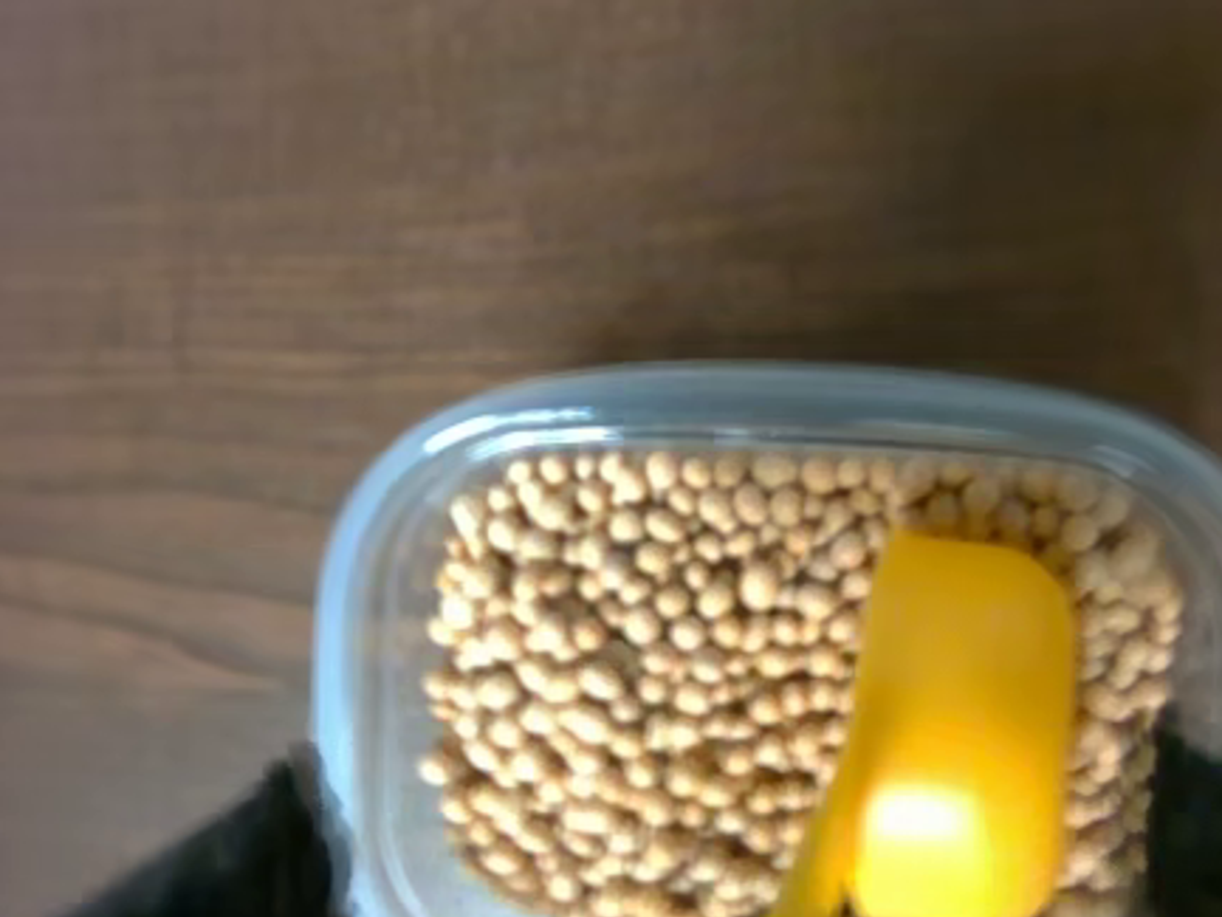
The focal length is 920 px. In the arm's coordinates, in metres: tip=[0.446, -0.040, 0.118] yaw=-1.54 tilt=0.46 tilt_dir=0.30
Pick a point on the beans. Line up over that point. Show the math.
Beans: at (630, 678)
Going straight down, the gripper lands at: (757, 700)
Error right in the picture ≈ -0.023 m
Error up in the picture ≈ 0.004 m
Picture right, in the arm's axes = (cos(yaw), sin(yaw)) = (cos(-1.54), sin(-1.54)) = (0.031, -1.000)
Picture up, in the arm's axes = (-sin(yaw), cos(yaw)) = (1.000, 0.031)
Move = error right * picture right + error up * picture up = -0.023 * (0.031, -1.000) + 0.004 * (1.000, 0.031) = (0.003, 0.023) m
New position = tip + move = (0.446, -0.040) + (0.003, 0.023) = (0.449, -0.017) m
Length of the move = sqrt(0.003^2 + 0.023^2) = 0.023 m
Lined up to begin with (within 0.02 m)? 0.023 >= 0.02, so no
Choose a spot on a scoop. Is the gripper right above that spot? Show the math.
Scoop: at (958, 740)
Going straight down, the gripper lands at: (757, 700)
Error right in the picture ≈ 0.033 m
Error up in the picture ≈ -0.002 m
Picture right, in the arm's axes = (cos(yaw), sin(yaw)) = (cos(-1.54), sin(-1.54)) = (0.031, -1.000)
Picture up, in the arm's axes = (-sin(yaw), cos(yaw)) = (1.000, 0.031)
Move = error right * picture right + error up * picture up = 0.033 * (0.031, -1.000) + (-0.002) * (1.000, 0.031) = (-0.001, -0.033) m
New position = tip + move = (0.446, -0.040) + (-0.001, -0.033) = (0.445, -0.073) m
Length of the move = sqrt((-0.001)^2 + (-0.033)^2) = 0.033 m
Lined up (within 0.02 m)? 0.033 >= 0.02, so no
